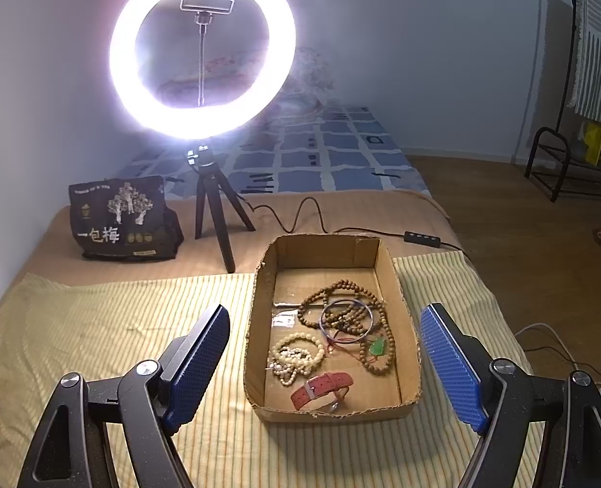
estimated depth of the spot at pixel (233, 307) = 41.1 cm
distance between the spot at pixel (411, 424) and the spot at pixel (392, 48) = 166.1 cm
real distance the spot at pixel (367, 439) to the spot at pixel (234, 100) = 44.7 cm
